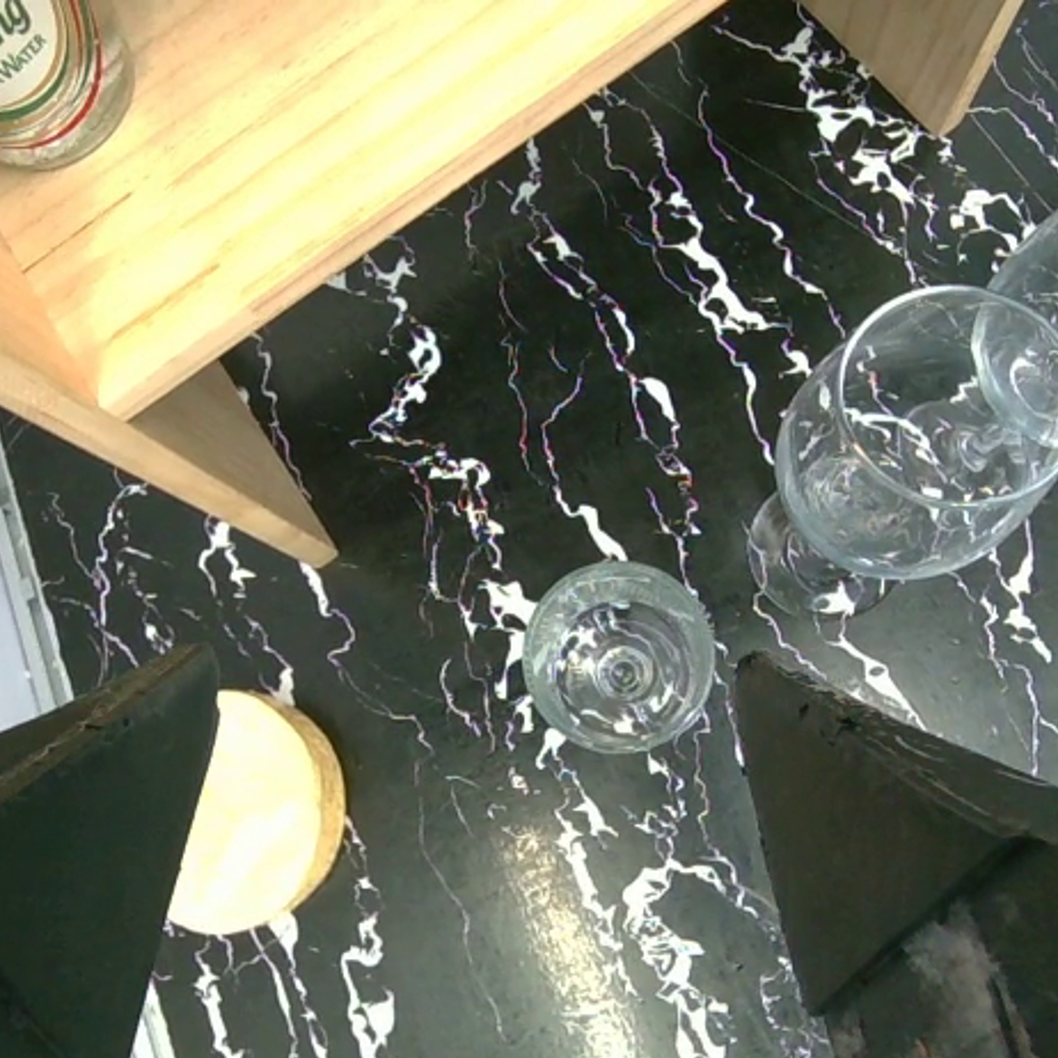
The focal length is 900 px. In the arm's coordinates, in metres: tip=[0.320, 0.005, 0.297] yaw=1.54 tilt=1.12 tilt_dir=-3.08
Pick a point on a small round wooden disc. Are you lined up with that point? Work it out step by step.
Small round wooden disc: pixel (262, 848)
Going straight down, the gripper lands at: (567, 730)
Offset right in the image ≈ -0.144 m
Offset up in the image ≈ -0.048 m
Image right, in the arm's axes = (cos(yaw), sin(yaw)) = (cos(1.54), sin(1.54)) = (0.031, 1.000)
Image up, in the arm's axes = (-sin(yaw), cos(yaw)) = (-1.000, 0.031)
Move = offset right × image right + offset up × image up = -0.144 × (0.031, 1.000) + (-0.048) × (-1.000, 0.031) = (0.044, -0.145) m
New position = tip + move = (0.320, 0.005) + (0.044, -0.145) = (0.364, -0.140) m
Length of the move = √(0.044² + (-0.145)²) = 0.152 m
Lined up (within 0.02 m)? 0.152 ≥ 0.02, so no
